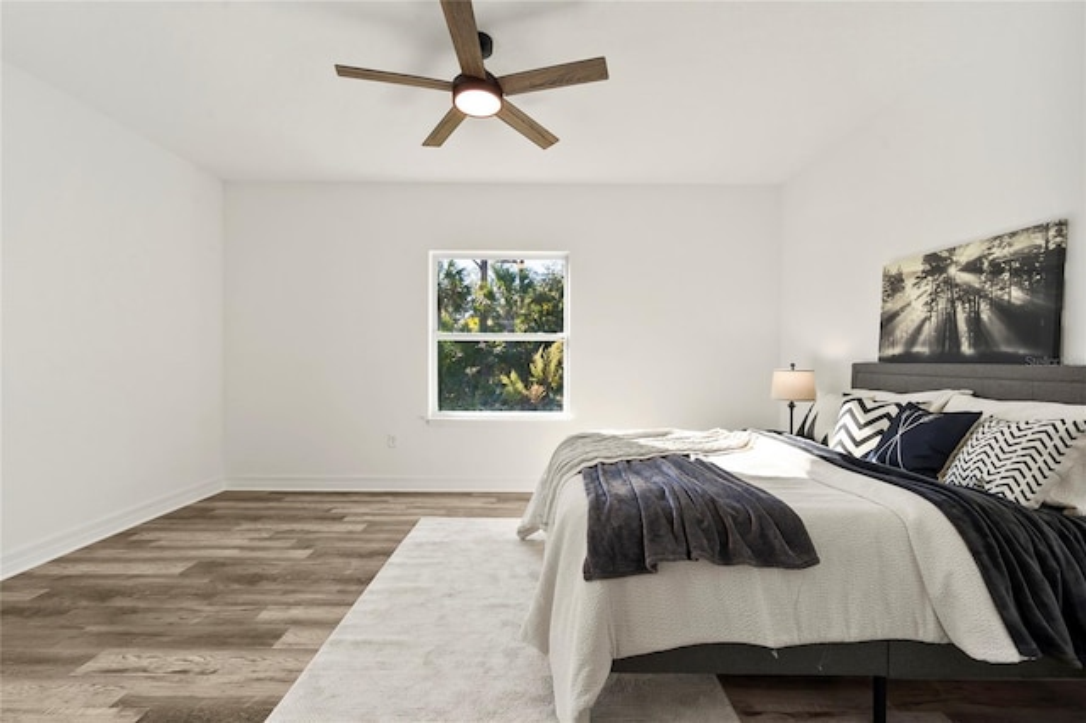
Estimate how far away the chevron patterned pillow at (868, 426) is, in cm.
283.6
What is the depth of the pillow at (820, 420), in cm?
347.3
